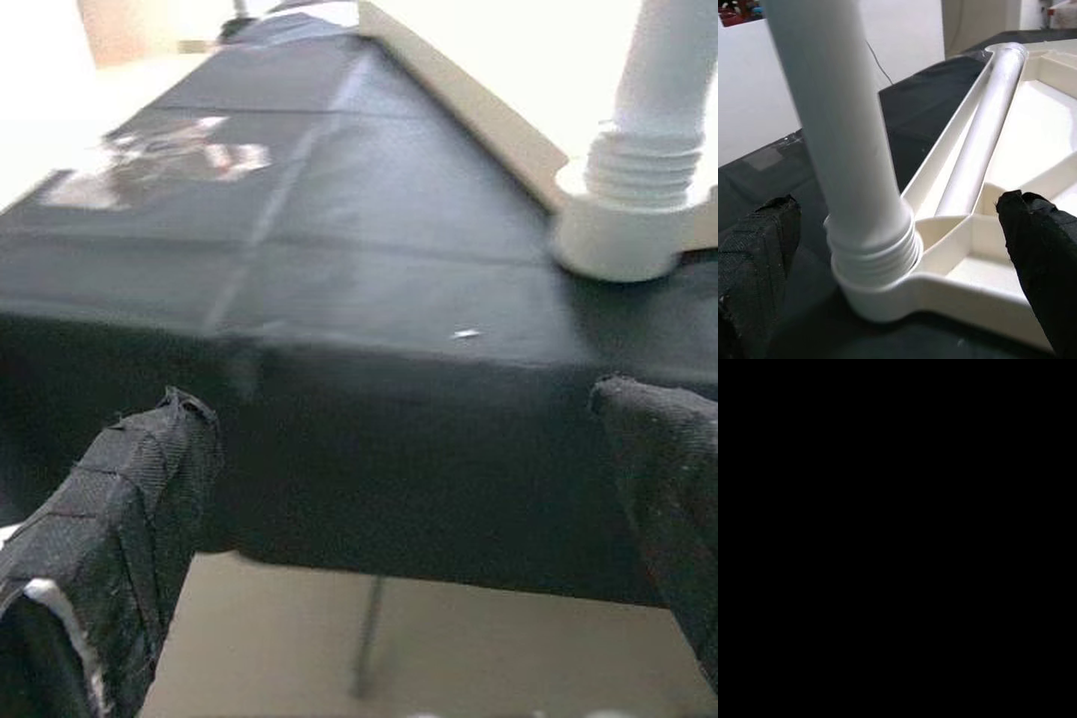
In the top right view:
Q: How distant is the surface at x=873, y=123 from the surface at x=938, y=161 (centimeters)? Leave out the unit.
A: 17.1
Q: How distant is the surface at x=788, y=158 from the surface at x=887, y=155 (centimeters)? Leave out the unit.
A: 30.0
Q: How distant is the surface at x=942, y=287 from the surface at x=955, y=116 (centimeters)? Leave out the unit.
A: 24.0
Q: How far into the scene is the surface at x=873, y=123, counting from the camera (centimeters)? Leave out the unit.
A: 14.9
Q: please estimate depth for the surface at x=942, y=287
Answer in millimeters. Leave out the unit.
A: 176
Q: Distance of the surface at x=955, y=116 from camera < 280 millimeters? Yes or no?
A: No.
